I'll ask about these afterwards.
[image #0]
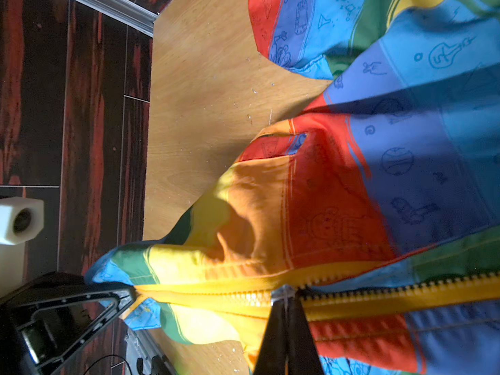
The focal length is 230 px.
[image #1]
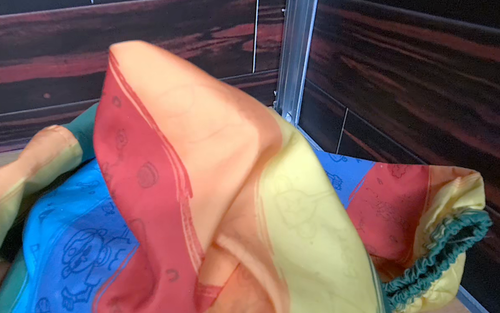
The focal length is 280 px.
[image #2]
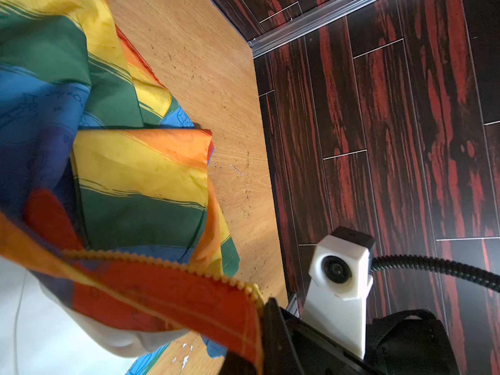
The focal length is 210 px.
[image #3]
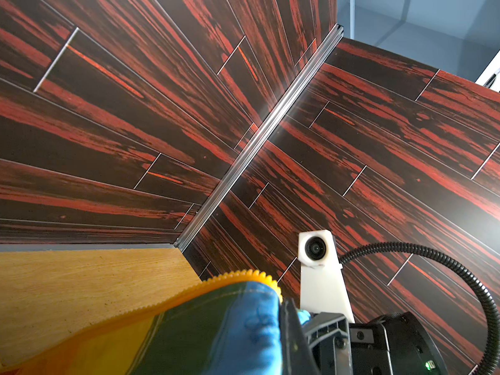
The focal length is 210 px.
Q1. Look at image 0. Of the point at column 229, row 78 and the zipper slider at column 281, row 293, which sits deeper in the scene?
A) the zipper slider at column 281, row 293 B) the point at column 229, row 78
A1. B)

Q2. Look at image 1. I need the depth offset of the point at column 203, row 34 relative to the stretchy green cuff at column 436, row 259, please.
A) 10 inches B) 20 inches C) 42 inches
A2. A)

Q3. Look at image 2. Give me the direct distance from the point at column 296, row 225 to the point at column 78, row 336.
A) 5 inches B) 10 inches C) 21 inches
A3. C)

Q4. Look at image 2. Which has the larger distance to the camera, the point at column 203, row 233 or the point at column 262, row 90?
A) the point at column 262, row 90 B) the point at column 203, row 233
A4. A)

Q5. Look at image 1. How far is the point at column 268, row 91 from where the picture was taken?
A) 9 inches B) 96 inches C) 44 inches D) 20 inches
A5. D)

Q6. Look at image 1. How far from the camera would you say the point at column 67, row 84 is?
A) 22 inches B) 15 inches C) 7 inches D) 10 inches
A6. B)

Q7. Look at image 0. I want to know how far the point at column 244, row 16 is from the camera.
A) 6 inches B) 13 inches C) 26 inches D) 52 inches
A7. B)

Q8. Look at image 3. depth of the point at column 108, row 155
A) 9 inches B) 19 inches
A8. B)

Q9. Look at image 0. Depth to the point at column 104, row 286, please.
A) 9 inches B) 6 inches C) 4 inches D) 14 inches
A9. A)

